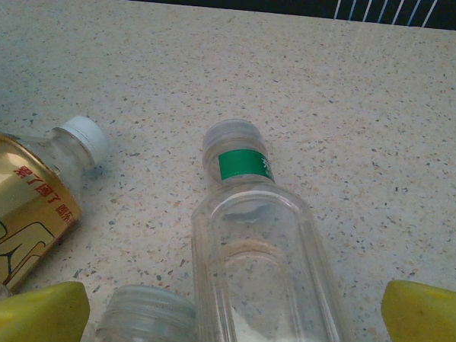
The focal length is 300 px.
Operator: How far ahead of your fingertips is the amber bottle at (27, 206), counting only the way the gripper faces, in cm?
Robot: 5.3 cm
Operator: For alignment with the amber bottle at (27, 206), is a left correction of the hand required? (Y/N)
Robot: Y
